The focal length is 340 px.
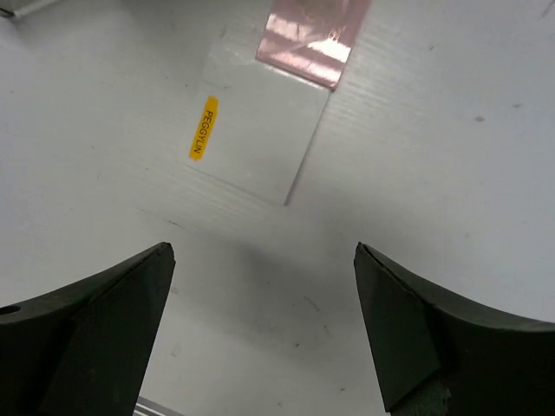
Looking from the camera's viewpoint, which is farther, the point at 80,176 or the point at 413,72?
the point at 80,176

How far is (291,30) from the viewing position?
0.683ft

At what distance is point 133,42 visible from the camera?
0.719 ft

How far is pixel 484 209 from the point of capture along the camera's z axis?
0.221m

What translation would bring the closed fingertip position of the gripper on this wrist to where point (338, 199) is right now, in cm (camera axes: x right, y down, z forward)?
(4.7, -2.6, 8.0)

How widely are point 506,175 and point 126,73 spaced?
257 mm

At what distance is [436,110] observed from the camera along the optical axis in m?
0.210

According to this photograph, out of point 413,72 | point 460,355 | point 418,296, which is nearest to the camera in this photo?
point 460,355

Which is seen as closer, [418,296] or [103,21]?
[418,296]

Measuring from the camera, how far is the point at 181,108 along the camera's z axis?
0.226 m

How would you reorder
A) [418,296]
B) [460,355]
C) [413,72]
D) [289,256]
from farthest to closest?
[289,256], [413,72], [418,296], [460,355]

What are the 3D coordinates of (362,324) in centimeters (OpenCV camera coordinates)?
(6.2, 8.2, 24.8)

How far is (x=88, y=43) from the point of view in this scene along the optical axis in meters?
0.222

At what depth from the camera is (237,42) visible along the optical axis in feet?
0.699

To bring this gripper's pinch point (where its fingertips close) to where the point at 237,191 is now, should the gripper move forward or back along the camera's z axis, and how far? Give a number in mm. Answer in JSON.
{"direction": "forward", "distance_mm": 85}

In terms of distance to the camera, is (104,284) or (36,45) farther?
(36,45)

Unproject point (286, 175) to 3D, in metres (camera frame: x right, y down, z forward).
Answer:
(0.006, -0.025, 0.229)

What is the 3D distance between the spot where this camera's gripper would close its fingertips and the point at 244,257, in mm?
99

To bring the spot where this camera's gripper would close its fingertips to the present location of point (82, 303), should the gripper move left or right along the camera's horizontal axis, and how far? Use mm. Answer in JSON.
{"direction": "left", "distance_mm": 41}

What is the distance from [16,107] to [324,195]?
22.5 centimetres

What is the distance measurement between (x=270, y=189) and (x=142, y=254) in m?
0.120

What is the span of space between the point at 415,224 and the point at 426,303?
155 millimetres

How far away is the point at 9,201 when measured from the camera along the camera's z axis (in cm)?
25.5

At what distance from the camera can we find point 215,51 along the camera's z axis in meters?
0.215

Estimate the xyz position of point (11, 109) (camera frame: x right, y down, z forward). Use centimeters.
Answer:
(-18.9, -7.3, 23.8)

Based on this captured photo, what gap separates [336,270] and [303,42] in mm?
152

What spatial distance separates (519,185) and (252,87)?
0.182 meters
